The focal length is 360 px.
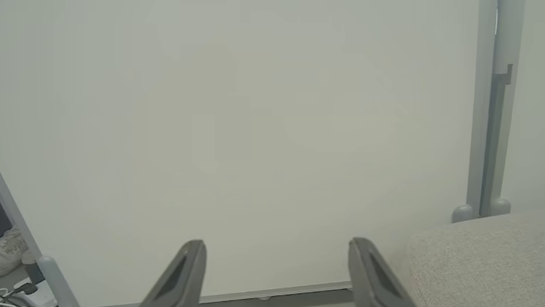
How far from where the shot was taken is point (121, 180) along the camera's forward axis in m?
0.73

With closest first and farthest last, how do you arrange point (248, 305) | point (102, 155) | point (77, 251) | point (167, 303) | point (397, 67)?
point (167, 303) < point (397, 67) < point (102, 155) < point (77, 251) < point (248, 305)

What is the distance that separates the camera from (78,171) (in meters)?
0.73

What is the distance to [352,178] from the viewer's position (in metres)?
0.71

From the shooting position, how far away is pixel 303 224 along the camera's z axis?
0.75 meters

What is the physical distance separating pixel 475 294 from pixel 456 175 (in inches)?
17.06

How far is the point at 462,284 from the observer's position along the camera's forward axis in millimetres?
335

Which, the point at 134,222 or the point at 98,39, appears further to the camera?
the point at 134,222

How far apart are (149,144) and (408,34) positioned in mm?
510

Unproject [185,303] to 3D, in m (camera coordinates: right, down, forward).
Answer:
(-0.021, 0.036, 0.080)

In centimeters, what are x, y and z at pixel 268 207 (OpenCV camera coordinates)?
(-0.9, 11.4, 73.8)

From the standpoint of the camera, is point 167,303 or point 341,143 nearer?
point 167,303

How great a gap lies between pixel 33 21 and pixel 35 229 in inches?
17.06

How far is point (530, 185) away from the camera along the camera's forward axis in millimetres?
703

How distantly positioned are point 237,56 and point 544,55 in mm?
532

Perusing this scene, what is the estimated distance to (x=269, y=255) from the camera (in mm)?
772

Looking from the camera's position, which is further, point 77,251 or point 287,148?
point 77,251

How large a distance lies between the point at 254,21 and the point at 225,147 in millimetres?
224

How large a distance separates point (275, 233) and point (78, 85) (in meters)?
0.48

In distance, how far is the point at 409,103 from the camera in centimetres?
67.0

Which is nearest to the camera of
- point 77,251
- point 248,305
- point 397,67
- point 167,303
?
point 167,303

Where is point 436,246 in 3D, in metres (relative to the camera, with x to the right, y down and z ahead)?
(0.200, 0.113, 0.416)

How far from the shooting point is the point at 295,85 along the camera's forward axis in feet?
2.19
